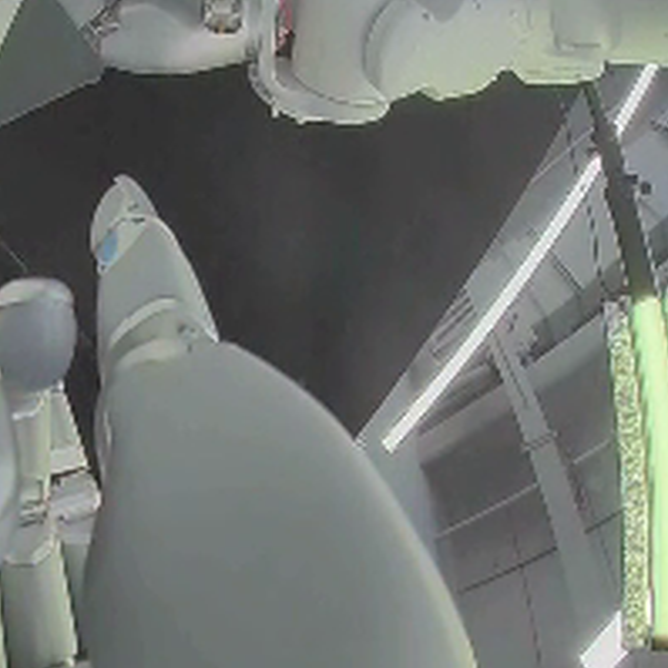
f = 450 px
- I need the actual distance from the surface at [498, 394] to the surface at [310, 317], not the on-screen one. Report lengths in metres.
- About 2.24 meters.
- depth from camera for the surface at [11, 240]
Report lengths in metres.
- About 0.79 meters.
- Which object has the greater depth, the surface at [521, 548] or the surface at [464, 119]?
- The surface at [521, 548].
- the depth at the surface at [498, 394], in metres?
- About 3.14 meters.
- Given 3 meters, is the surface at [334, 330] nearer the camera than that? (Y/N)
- Y.
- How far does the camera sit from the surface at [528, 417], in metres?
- About 2.59 meters.
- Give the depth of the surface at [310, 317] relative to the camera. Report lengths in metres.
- About 1.29 meters.
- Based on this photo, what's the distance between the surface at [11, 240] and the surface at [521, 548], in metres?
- About 2.99 meters.
